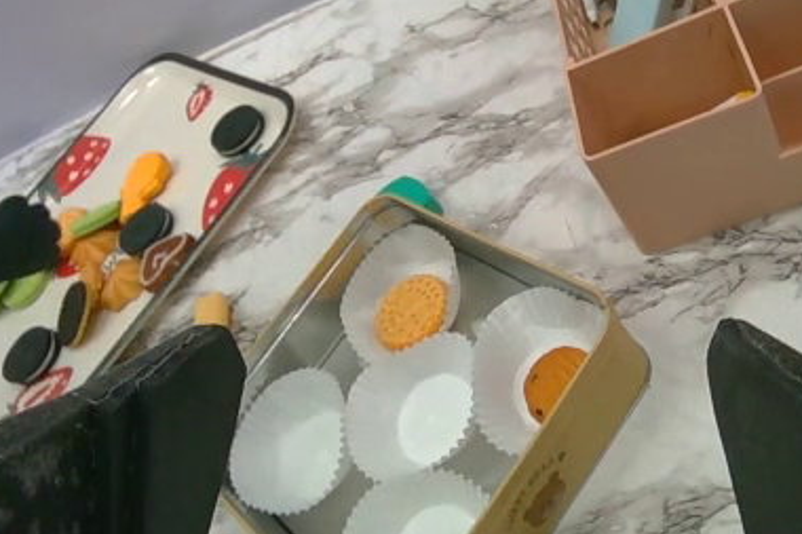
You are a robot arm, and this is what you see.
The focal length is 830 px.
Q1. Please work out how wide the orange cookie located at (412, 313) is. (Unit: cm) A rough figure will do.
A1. I'd estimate 5 cm.

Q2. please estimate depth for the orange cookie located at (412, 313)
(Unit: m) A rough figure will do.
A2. It's about 0.47 m away.

